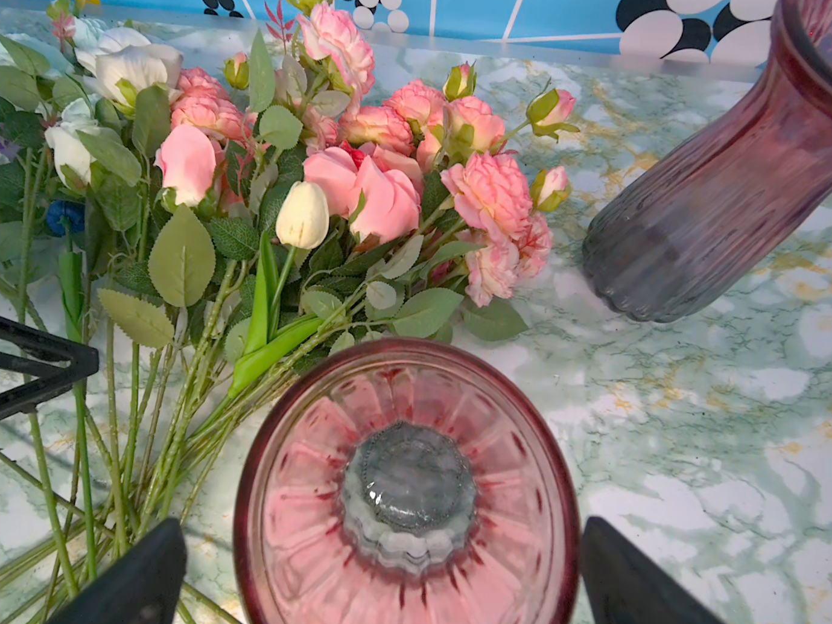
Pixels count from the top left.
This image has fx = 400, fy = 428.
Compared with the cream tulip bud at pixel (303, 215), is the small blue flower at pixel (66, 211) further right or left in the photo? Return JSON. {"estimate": "left"}
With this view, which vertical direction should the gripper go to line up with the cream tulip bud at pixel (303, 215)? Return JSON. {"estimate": "up"}
